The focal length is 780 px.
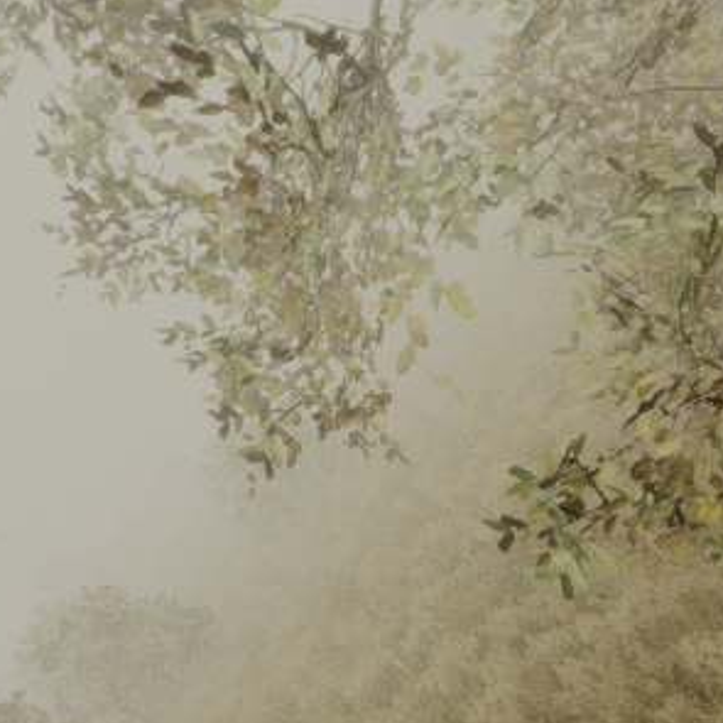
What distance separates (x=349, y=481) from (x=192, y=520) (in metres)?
20.8

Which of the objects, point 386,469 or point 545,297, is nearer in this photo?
point 386,469

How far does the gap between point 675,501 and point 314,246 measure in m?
2.01

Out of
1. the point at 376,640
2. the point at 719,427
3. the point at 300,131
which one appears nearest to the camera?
the point at 719,427

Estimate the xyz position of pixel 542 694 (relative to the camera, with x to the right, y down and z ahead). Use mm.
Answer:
(1378, 2595, 6082)

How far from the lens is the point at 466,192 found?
4.07 m

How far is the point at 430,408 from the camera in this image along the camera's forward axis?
14.9 metres

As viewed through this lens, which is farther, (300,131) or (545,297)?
(545,297)

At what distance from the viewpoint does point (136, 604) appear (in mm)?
13833

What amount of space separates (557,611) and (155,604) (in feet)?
31.8

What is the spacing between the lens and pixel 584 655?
589 cm

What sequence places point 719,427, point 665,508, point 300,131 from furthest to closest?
point 300,131
point 665,508
point 719,427

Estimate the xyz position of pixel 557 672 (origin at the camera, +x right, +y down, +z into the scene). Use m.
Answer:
(1.43, 2.34, 5.90)

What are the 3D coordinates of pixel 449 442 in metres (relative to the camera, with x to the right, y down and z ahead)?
(1.32, 1.38, 13.08)

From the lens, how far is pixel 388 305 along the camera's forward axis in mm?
3248

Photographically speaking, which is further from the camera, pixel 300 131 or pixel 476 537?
pixel 476 537

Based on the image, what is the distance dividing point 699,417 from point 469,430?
9409 millimetres

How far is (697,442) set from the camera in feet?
11.4

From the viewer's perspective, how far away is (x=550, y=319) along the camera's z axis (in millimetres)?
14655

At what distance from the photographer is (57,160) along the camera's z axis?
4.60 m

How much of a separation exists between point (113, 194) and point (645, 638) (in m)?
4.89
